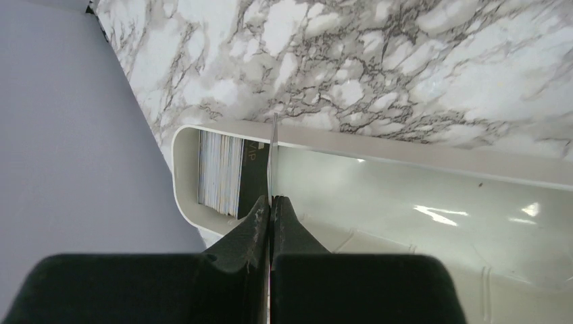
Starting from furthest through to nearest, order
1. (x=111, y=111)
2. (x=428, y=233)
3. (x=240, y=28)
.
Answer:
(x=111, y=111)
(x=240, y=28)
(x=428, y=233)

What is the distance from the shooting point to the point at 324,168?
0.288m

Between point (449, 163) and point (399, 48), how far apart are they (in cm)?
10.3

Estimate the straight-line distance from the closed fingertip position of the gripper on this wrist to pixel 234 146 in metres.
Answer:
0.136

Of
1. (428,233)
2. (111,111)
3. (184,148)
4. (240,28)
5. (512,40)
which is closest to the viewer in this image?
(512,40)

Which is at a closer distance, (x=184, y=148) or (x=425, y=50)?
(x=425, y=50)

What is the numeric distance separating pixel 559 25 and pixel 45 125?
0.530 metres

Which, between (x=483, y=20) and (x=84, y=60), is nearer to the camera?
(x=483, y=20)

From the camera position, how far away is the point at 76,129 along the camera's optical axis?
407 mm

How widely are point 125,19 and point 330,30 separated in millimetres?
330

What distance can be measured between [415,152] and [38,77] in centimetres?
49.0

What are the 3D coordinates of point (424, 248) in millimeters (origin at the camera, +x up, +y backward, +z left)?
(-71, -252, -117)

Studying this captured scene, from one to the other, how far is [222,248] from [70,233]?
0.370 m

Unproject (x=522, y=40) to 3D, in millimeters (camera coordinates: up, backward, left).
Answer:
(82, -190, -153)

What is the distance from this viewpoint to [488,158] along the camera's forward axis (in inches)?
7.88

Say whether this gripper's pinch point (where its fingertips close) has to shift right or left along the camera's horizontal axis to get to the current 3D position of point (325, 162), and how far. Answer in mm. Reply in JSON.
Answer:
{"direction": "right", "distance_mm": 42}

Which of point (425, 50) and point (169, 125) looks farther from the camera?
point (169, 125)

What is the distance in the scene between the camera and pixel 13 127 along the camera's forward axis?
14.01 inches

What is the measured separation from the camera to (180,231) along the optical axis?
1.478ft

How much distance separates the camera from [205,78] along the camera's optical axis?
355mm

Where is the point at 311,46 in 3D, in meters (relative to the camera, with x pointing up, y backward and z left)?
(0.111, -0.272, -0.021)

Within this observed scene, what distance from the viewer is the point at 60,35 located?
1.467ft

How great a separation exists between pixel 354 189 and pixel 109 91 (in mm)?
424

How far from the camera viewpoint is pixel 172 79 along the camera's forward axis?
1.274 feet

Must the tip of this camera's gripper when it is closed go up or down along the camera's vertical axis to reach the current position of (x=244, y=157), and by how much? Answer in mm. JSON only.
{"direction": "up", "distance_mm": 26}

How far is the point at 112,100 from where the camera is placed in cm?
46.5

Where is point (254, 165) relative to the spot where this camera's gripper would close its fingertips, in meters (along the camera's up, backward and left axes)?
(0.019, -0.119, 0.025)
